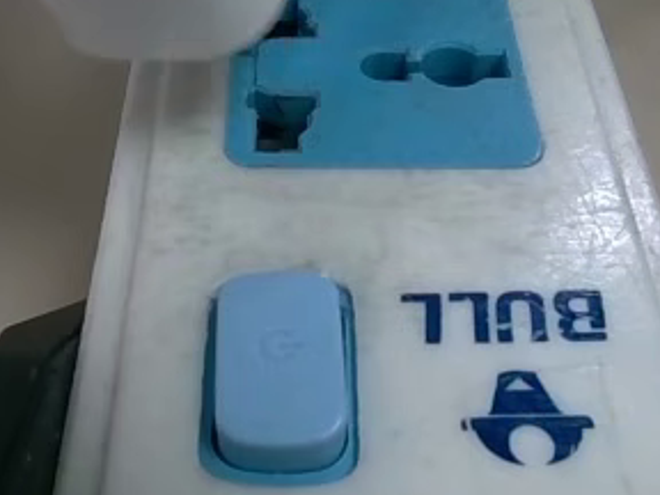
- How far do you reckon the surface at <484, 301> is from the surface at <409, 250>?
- About 0.8 cm
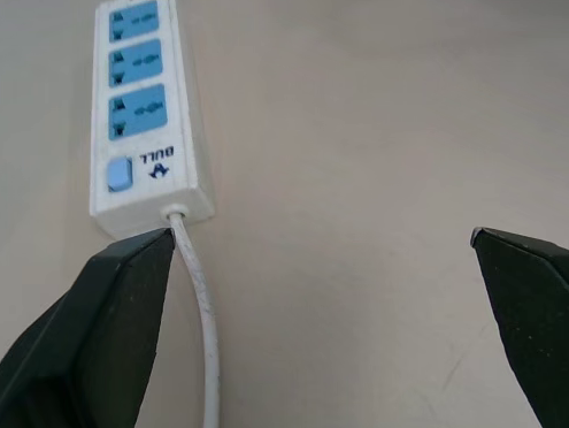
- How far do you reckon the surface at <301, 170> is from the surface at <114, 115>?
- About 10.5 cm
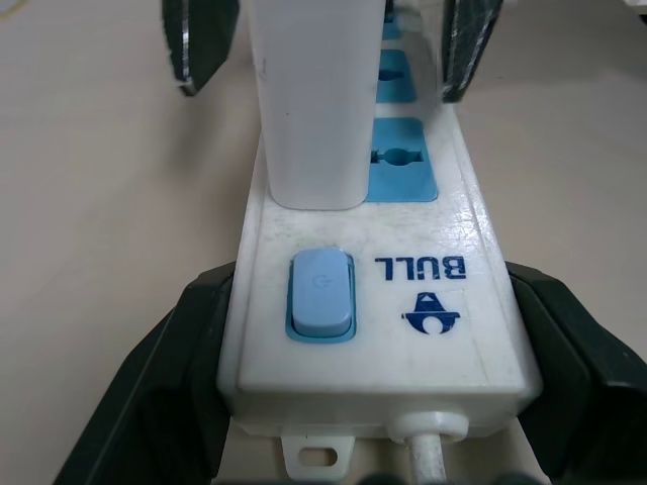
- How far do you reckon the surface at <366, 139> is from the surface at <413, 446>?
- About 5.9 cm
